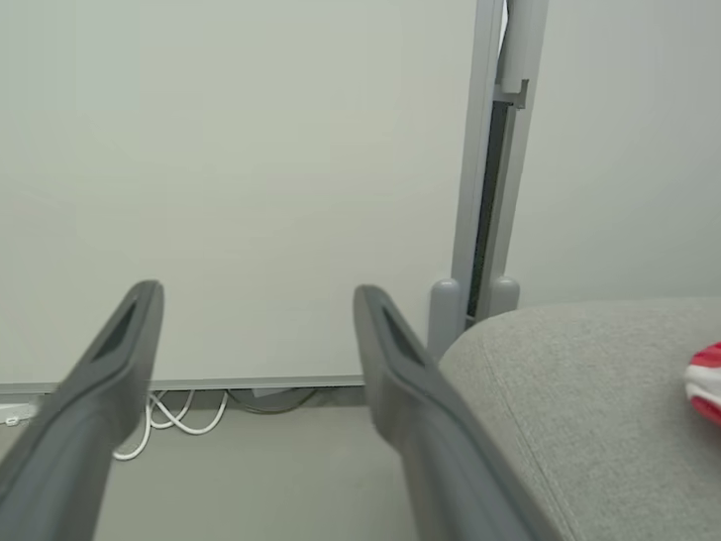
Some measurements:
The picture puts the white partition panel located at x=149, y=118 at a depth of 56.9 centimeters.
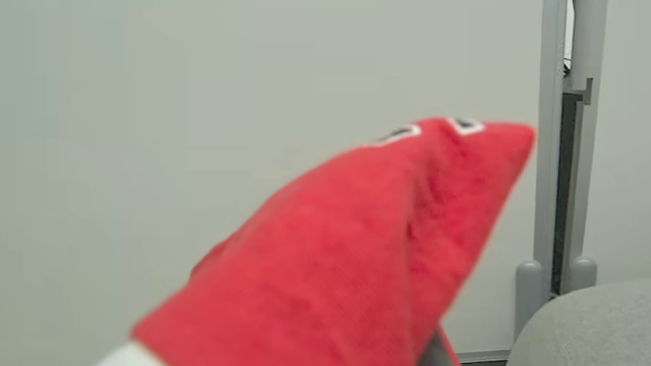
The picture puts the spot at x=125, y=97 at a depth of 70.6 centimeters.
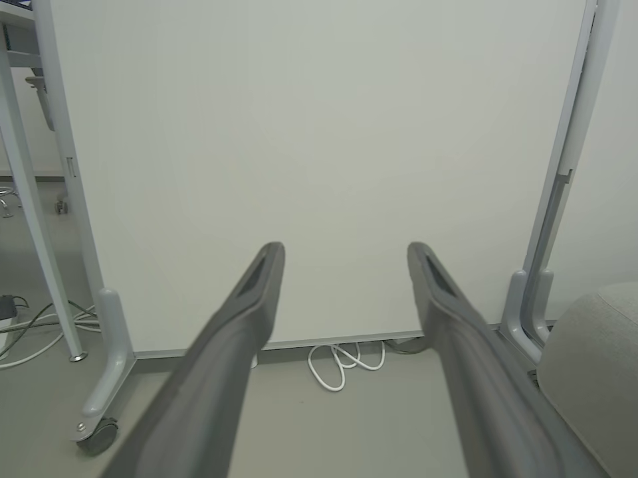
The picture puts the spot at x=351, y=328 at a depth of 81.4 centimeters.
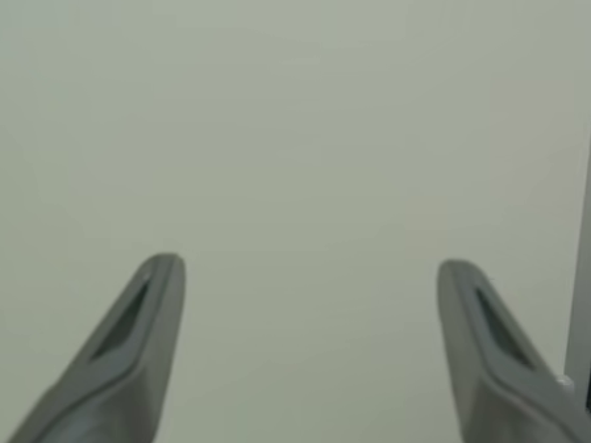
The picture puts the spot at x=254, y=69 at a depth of 65.8 centimeters.
